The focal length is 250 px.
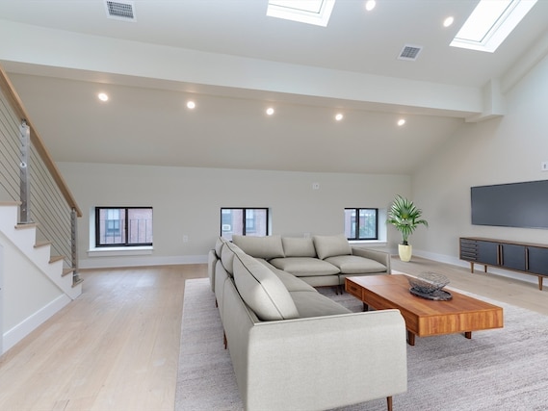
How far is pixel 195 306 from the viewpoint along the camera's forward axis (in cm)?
291

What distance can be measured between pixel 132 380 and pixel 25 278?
156 cm

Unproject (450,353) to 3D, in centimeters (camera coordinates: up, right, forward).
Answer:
(-117, 139, 207)

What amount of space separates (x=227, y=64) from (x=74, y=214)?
289cm

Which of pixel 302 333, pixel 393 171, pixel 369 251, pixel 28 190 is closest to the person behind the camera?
pixel 302 333

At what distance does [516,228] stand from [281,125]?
4343 mm

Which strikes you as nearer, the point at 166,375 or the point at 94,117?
the point at 166,375

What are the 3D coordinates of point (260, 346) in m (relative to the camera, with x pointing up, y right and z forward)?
(-0.65, -0.07, 1.15)

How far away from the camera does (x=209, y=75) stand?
125 inches

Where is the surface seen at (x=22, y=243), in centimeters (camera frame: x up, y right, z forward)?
(-34, -228, 216)

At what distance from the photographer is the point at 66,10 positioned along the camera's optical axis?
8.45ft

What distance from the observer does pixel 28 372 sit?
1.69 meters

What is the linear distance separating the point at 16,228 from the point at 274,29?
339cm

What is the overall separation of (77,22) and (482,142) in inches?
261

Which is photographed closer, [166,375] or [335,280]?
[166,375]

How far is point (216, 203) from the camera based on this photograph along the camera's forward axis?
17.7 ft

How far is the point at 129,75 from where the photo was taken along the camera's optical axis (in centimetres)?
293

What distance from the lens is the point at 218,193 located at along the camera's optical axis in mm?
5405

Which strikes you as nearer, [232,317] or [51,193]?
[232,317]

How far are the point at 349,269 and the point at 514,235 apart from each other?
3.31m

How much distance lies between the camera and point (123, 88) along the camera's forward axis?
11.2 ft

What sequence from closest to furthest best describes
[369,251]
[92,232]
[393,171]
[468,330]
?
[468,330] → [369,251] → [92,232] → [393,171]

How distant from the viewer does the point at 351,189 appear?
6.27 m
